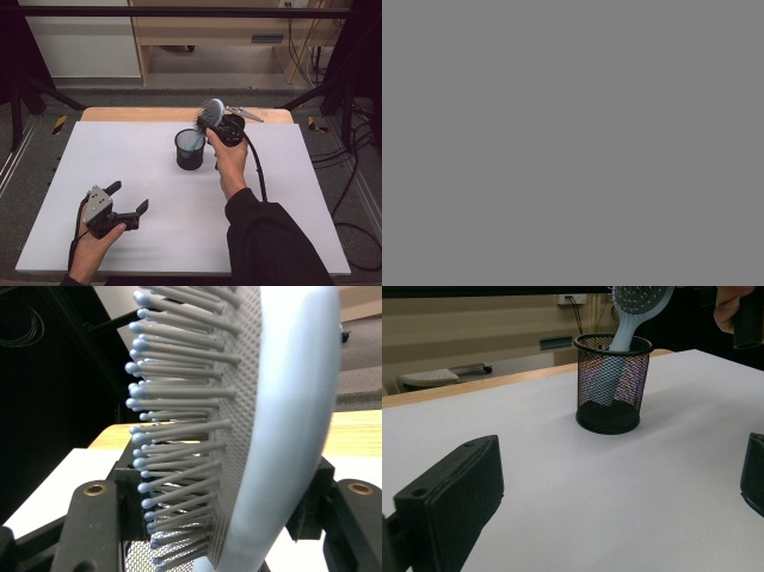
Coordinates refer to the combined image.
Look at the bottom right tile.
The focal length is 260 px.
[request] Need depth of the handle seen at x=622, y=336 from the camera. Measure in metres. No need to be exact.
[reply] about 0.30 m
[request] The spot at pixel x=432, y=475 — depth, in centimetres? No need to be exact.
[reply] about 7 cm
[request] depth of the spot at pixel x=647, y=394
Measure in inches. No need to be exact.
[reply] about 16 in
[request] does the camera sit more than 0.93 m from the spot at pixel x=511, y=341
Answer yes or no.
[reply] yes
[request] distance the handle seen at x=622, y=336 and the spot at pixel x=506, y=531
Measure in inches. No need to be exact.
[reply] about 9 in
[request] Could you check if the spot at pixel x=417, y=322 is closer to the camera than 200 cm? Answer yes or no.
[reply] yes
